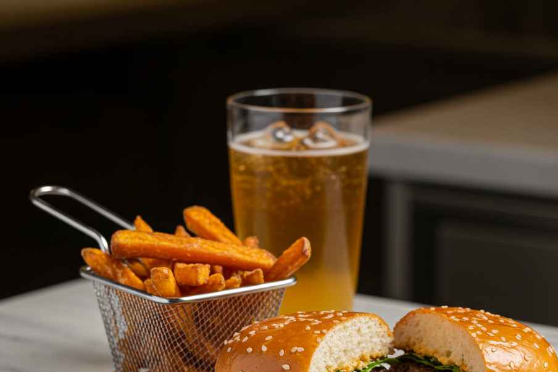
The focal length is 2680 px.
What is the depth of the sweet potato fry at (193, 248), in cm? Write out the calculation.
Endpoints: (110, 243), (275, 258)
Physical size ≈ 7.6 cm
Size in pixels = sqrt((275 - 110)^2 + (258 - 243)^2) = 166 px
Distance from the camera = focal length * physical size / size in pixels = 2680 * 7.6 / 166 = 122.7 cm
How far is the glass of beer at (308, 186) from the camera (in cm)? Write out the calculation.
Endpoints: (299, 88), (299, 311)
Physical size ≈ 11.4 cm
Size in pixels = 311 - 88 = 223 px
Distance from the camera = focal length * physical size / size in pixels = 2680 * 11.4 / 223 = 137.0 cm
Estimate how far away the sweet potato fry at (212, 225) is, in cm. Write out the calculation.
Endpoints: (190, 206), (236, 245)
Physical size ≈ 2.9 cm
Size in pixels = sqrt((236 - 190)^2 + (245 - 206)^2) = 60 px
Distance from the camera = focal length * physical size / size in pixels = 2680 * 2.9 / 60 = 129.5 cm
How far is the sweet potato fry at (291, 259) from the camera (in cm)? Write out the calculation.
Endpoints: (267, 281), (309, 241)
Physical size ≈ 2.7 cm
Size in pixels = sqrt((309 - 267)^2 + (281 - 241)^2) = 58 px
Distance from the camera = focal length * physical size / size in pixels = 2680 * 2.7 / 58 = 124.8 cm
